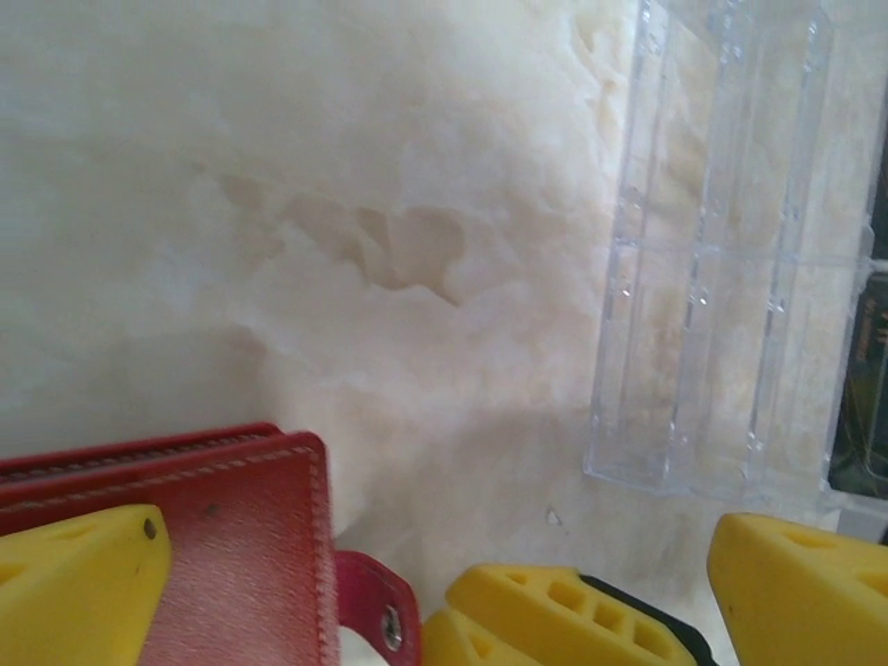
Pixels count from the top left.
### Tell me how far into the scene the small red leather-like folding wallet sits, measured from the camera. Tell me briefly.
11.9 cm.

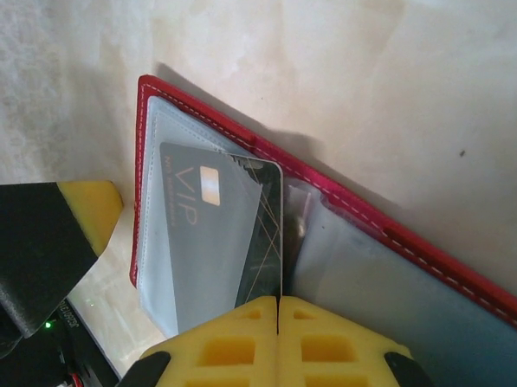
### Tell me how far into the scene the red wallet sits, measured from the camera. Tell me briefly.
7.6 cm.

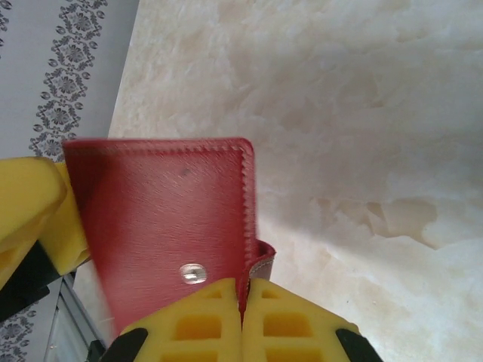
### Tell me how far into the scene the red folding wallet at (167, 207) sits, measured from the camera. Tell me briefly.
11.1 cm.

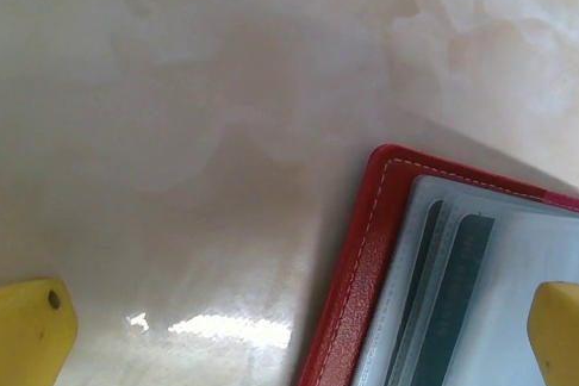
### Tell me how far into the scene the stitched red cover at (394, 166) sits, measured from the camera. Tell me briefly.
11.0 cm.

